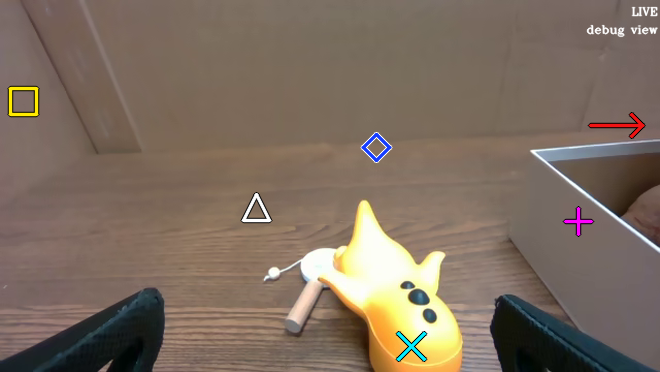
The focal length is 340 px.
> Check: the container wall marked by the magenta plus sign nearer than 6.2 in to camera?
Nope
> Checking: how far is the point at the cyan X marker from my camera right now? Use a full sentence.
The estimated depth of the point at the cyan X marker from the camera is 7.9 in.
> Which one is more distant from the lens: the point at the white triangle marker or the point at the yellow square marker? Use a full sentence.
Between the point at the white triangle marker and the point at the yellow square marker, the greater distance from the camera belongs to the point at the yellow square marker.
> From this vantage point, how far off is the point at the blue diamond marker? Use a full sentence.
In camera coordinates, the point at the blue diamond marker has a depth of 23.3 in.
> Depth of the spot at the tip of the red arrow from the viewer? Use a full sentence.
The distance from the camera to the spot at the tip of the red arrow comes out to 22.5 in.
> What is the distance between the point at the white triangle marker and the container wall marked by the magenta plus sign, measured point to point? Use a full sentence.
From the point at the white triangle marker to the container wall marked by the magenta plus sign it is 13.9 in.
